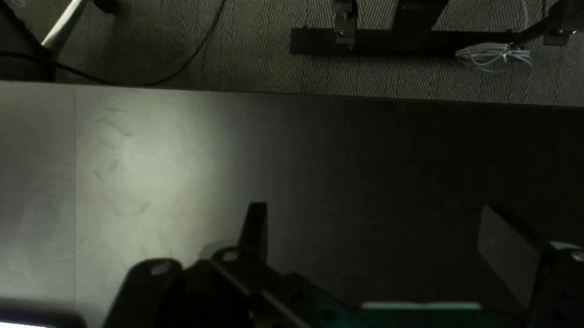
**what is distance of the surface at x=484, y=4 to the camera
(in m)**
approx. 1.093 m

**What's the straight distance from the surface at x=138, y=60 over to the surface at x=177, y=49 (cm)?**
approx. 14.5 cm

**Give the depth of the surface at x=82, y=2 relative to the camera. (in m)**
approx. 1.284 m

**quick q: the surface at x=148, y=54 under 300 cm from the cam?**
yes

